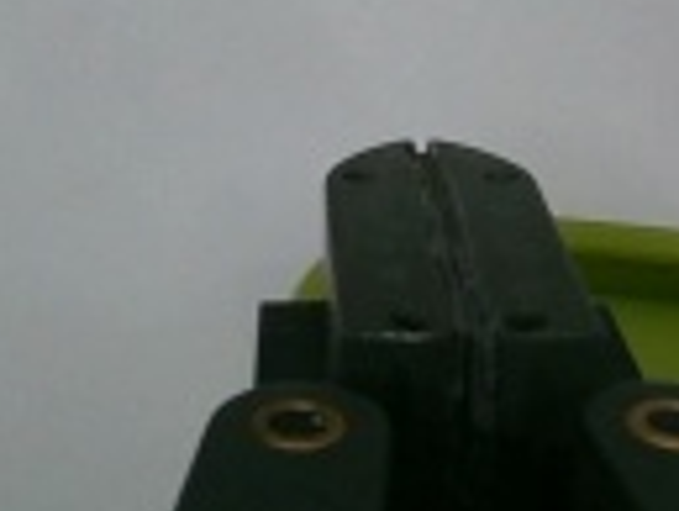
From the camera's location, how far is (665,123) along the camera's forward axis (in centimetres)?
13.7

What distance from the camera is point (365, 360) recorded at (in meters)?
0.077

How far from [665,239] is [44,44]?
0.282ft

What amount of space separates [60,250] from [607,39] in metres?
0.073

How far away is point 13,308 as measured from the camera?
137 millimetres

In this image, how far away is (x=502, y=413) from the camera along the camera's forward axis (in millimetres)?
78

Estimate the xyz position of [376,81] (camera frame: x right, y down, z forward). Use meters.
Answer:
(0.005, -0.022, 0.145)

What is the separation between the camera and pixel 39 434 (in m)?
0.130

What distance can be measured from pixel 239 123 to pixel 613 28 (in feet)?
0.161

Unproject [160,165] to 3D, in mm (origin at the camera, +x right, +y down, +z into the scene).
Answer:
(-23, -11, 144)

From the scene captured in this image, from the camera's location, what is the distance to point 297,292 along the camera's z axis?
13.6 cm

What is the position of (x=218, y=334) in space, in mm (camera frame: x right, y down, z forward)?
(-14, 9, 133)

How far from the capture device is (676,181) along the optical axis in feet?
0.438

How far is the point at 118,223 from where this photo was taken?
0.141 m

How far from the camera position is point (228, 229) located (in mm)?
138
